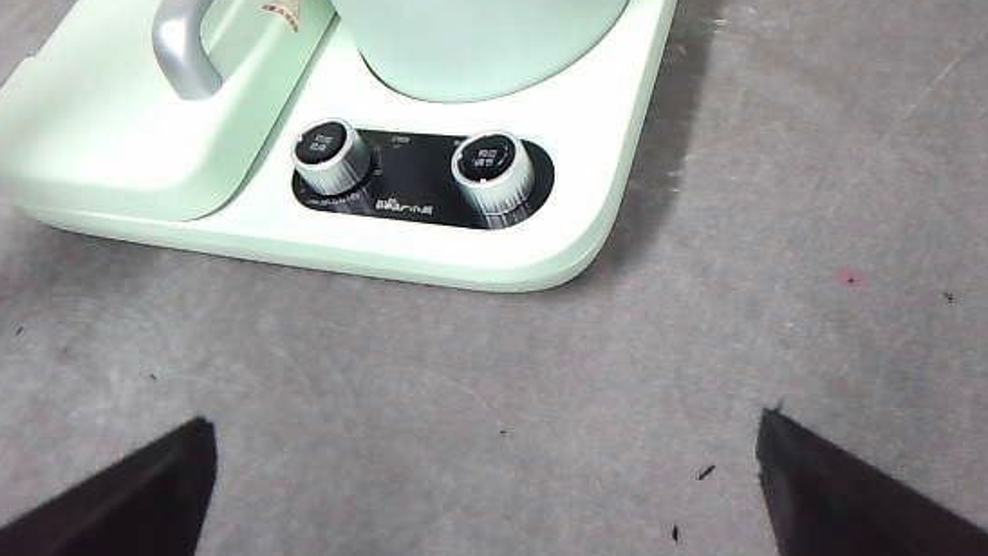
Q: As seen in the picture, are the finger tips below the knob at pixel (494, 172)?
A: yes
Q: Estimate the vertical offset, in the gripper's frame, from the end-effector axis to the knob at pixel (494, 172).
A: down: 0.9 inches
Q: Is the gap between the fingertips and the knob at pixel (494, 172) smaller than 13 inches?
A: yes
